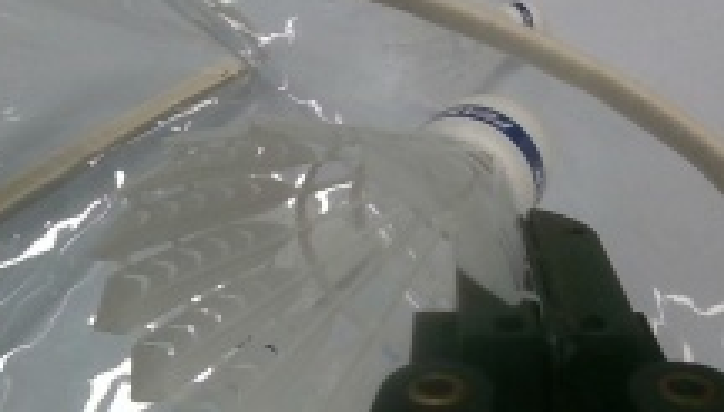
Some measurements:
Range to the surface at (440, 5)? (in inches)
5.7
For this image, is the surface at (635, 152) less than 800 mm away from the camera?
yep
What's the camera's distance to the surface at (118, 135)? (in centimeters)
33.3
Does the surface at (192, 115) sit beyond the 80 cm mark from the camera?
nope
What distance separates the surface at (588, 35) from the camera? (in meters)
0.392
